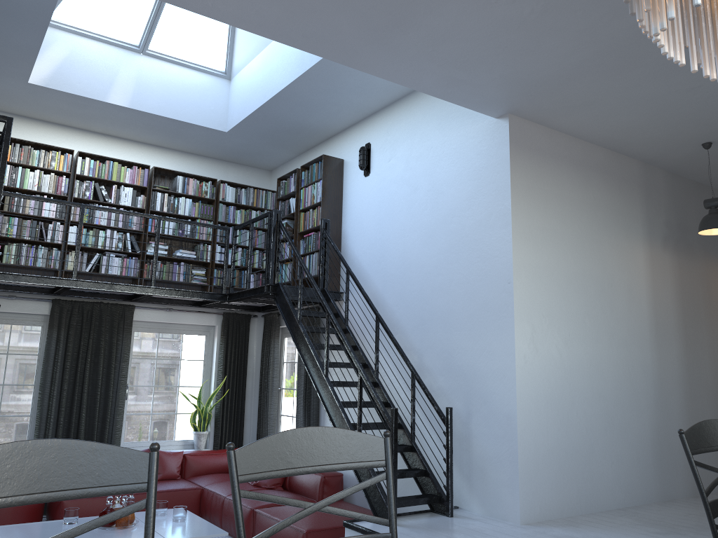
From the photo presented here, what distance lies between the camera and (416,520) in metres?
4.71

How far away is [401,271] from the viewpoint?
6.28 metres

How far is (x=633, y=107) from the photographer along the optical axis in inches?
204

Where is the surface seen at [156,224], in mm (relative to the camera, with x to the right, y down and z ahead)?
(-2346, -227, 7206)

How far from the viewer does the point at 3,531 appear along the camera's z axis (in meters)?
5.22

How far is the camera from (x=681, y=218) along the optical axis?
6716 mm

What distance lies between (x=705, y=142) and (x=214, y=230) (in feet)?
19.2

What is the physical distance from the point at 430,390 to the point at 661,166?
3454mm

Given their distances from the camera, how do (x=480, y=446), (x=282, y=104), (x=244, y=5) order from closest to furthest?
(x=244, y=5), (x=480, y=446), (x=282, y=104)

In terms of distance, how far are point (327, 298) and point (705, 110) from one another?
158 inches

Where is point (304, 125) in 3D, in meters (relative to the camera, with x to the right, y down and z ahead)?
(-0.66, -1.43, 7.50)

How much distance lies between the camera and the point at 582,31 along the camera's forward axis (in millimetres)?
4061

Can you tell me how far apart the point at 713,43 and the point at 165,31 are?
22.5ft

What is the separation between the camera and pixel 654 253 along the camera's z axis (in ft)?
20.7

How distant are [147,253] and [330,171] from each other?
252 cm

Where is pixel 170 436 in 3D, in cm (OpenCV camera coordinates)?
(-241, 246, 794)

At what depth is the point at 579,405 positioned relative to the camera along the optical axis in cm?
527

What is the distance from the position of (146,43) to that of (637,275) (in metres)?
5.91

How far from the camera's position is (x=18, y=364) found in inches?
280

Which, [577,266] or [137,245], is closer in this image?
[577,266]

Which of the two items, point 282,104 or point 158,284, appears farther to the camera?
point 158,284

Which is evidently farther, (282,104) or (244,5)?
(282,104)

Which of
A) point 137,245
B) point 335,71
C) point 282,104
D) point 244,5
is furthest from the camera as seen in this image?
point 137,245
